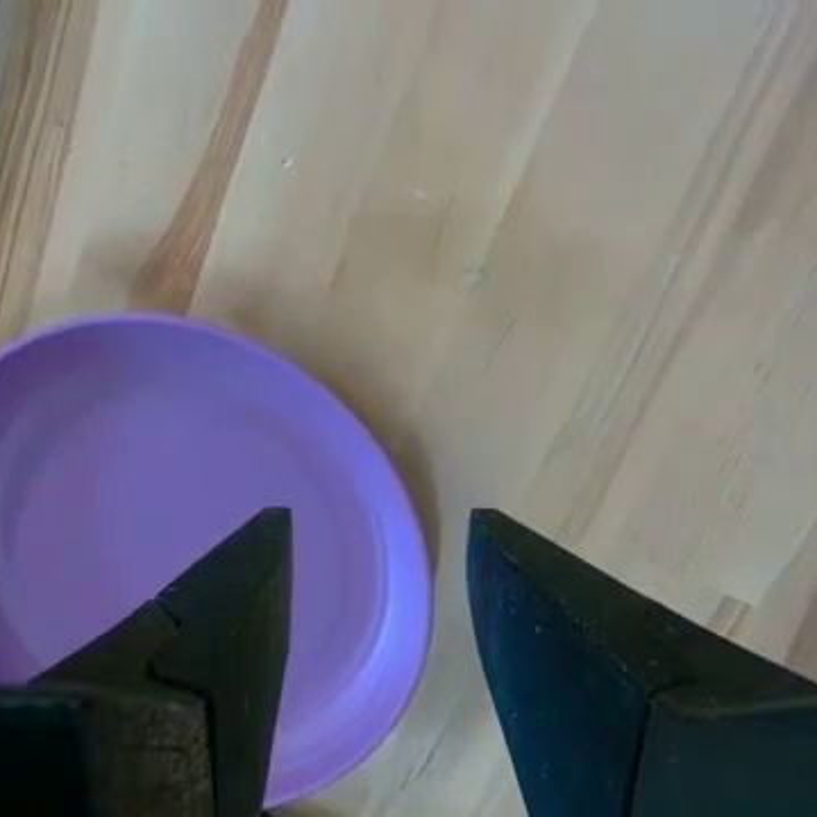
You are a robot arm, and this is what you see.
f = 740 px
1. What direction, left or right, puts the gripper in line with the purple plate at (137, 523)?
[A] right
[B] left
[B] left
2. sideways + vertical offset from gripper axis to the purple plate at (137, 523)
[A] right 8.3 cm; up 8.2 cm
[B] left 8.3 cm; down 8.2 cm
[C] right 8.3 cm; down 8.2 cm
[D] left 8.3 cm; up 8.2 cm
[B] left 8.3 cm; down 8.2 cm
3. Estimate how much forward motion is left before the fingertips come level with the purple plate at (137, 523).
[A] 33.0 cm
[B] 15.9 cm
[B] 15.9 cm
